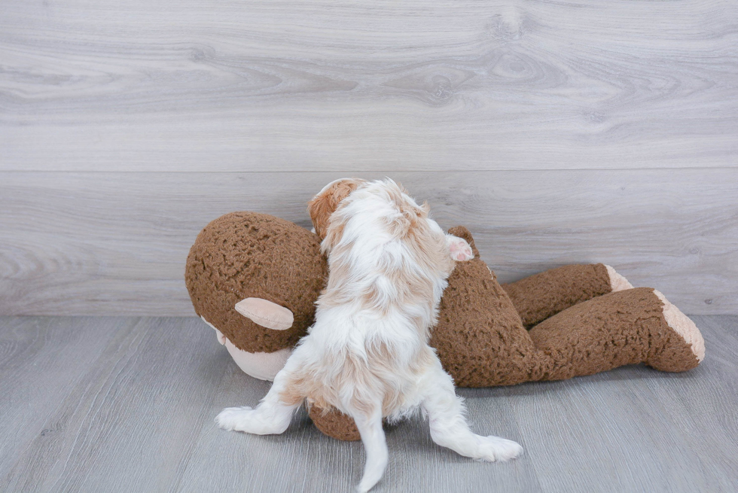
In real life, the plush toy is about 59.0 centimeters long.
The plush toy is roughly 26.4 centimeters across.
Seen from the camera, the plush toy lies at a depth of 82.9 centimeters.
